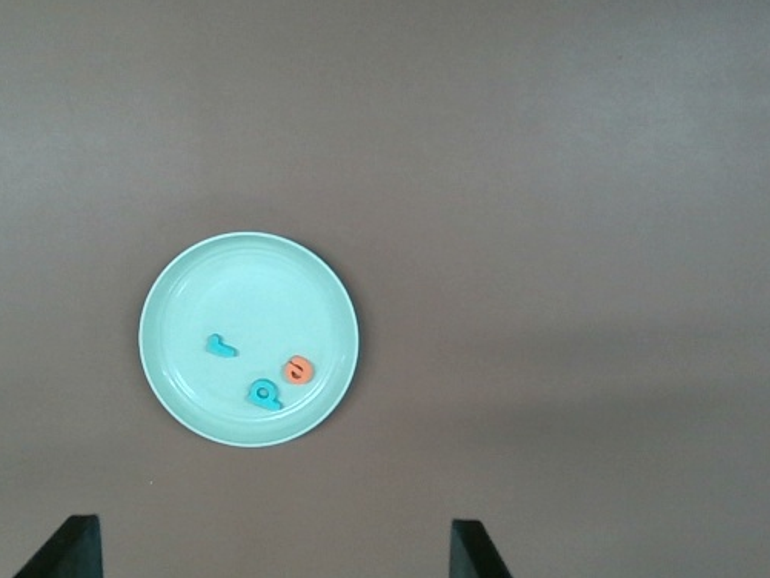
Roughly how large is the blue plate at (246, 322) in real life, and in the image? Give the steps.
True span ≈ 20.0 cm
Edge pixels: (151, 290), (347, 388)
Span in pixels = √((347 − 151)² + (388 − 290)²) = 219 px
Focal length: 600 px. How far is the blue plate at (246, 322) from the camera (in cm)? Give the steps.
Distance from the camera = focal length × true span / span in pixels = 600 × 20.0 / 219 = 54.8 cm
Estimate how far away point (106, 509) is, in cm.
59.4
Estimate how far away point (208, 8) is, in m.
0.518
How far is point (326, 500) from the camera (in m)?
0.590
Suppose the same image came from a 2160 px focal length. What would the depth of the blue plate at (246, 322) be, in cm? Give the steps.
Distance from the camera = focal length × true span / span in pixels = 2160 × 20.0 / 219 = 197.3 cm
